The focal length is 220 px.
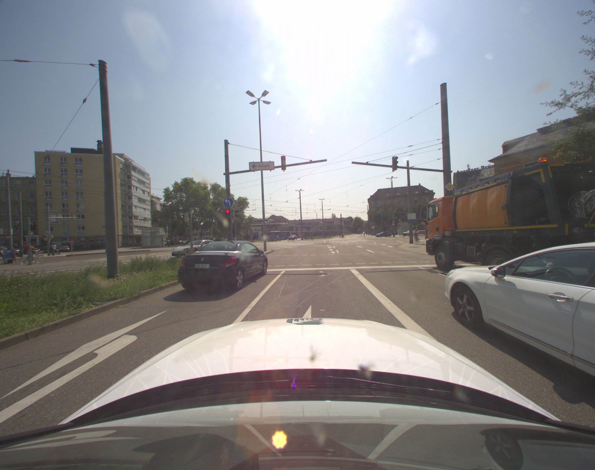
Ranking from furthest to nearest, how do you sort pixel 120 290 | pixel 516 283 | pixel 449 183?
pixel 449 183
pixel 120 290
pixel 516 283

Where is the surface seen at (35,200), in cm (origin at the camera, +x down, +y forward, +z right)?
(-750, 5113, -6106)

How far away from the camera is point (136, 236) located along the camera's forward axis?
6401cm

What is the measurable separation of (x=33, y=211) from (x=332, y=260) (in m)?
76.8

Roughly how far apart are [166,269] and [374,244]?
85.3 ft

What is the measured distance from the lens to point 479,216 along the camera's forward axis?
6.93 meters

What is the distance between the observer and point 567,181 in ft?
18.9

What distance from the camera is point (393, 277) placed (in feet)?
25.5

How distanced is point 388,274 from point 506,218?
3.76 m

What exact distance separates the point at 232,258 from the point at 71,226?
70073 millimetres

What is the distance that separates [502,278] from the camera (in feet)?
9.71

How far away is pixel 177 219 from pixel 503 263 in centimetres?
7356

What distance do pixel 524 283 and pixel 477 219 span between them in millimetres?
5356

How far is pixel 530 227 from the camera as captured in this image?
530 cm

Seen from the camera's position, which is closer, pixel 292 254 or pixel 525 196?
pixel 525 196

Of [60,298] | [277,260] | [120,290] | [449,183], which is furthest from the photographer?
[449,183]

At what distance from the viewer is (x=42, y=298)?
4.61 metres

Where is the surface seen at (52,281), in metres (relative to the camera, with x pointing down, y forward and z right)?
(1.30, 6.09, -6.82)

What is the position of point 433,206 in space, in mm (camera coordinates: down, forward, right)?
(-1186, 9883, 5845)

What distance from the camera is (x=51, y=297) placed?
462 cm

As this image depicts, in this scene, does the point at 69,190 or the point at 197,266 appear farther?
the point at 69,190

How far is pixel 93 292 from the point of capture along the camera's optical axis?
5008 mm

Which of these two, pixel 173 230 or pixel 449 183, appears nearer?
pixel 449 183
